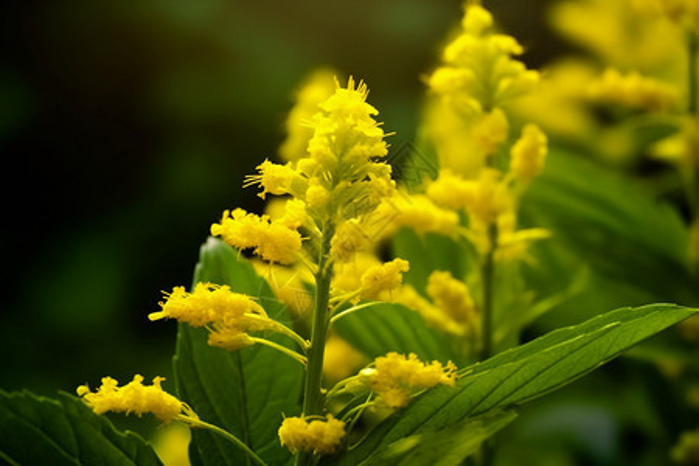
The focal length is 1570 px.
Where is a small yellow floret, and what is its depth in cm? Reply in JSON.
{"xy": [134, 399], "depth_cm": 29.6}
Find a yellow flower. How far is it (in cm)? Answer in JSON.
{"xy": [218, 314], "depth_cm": 29.9}
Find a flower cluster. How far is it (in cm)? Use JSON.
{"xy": [320, 184], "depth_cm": 30.1}
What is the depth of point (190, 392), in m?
0.329
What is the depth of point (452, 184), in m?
0.369
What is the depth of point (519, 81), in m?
0.372
